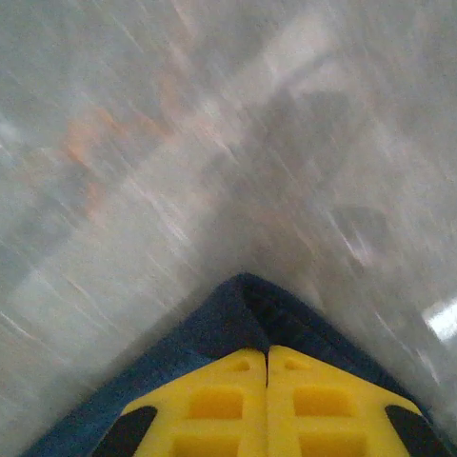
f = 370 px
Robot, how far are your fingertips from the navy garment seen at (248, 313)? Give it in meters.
Approximately 0.015 m.

